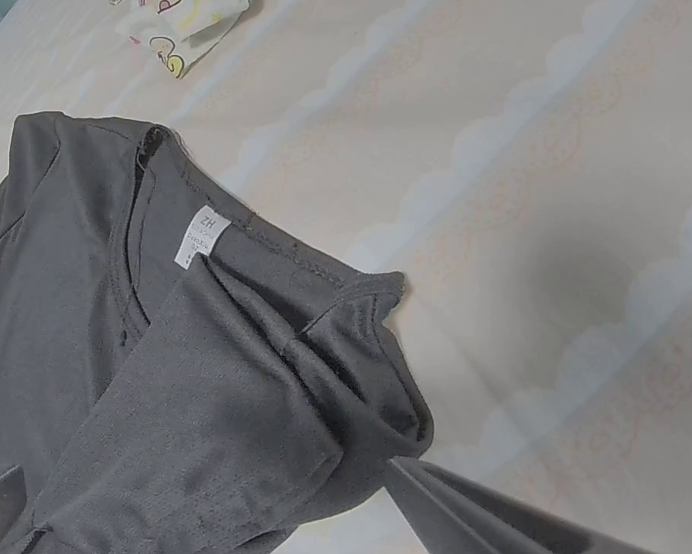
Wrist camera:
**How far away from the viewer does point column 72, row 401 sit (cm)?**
17.1 cm.

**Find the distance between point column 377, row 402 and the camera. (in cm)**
12.7 cm.

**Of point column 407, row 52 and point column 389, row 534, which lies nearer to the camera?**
Point column 389, row 534.

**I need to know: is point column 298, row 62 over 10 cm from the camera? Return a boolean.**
True

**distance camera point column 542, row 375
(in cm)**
12.2 cm.

